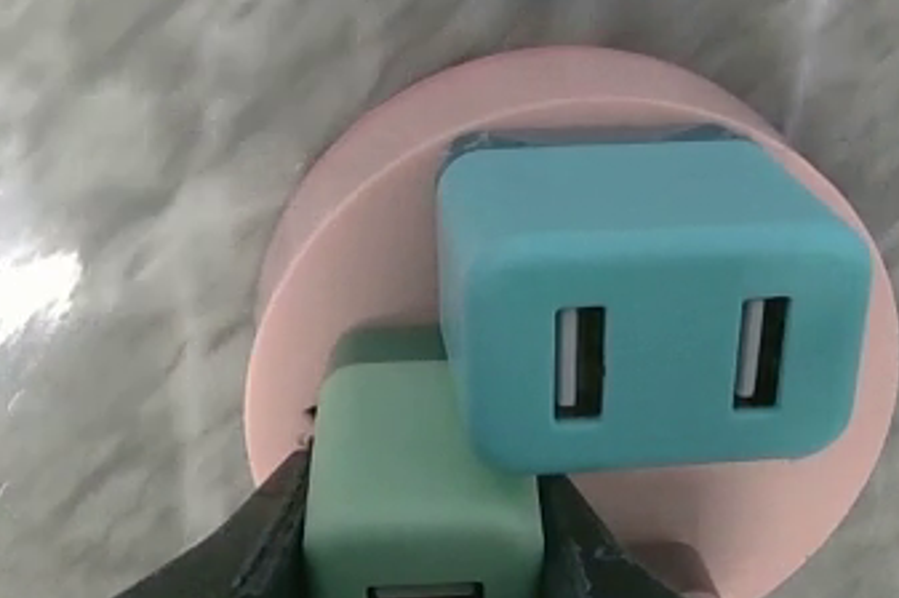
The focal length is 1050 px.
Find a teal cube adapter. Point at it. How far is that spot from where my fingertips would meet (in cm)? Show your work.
Where the fingertips would meet: at (440, 486), depth ≈ 14.9 cm
Teal cube adapter: at (422, 540), depth ≈ 10.7 cm
Forward = object depth - fingertip depth = 10.7 - 14.9 = -4.2 cm
Right of the fingertips ≈ 0.0 cm
Down from the fingertips ≈ 0.1 cm
Straight-line distance = √(forward² + right² + down²) = √((-4.2)² + 0.0² + 0.1²) = 4.2 cm
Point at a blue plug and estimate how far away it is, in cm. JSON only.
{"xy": [654, 303], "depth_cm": 9.8}
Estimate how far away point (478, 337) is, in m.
0.100
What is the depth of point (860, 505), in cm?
22.5
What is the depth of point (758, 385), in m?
0.104
